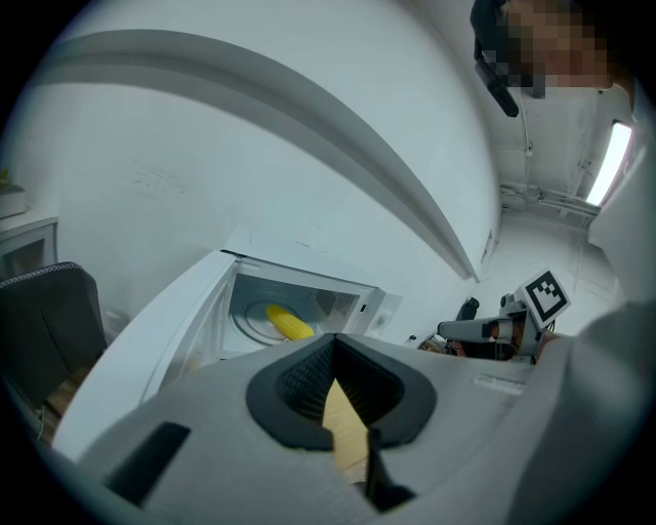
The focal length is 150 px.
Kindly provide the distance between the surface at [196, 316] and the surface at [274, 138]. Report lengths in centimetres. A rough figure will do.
62
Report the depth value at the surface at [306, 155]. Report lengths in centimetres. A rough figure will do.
53
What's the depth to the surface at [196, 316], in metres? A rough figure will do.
0.08
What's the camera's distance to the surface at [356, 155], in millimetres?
623
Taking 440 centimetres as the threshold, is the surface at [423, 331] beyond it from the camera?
no
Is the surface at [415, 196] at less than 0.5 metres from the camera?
no
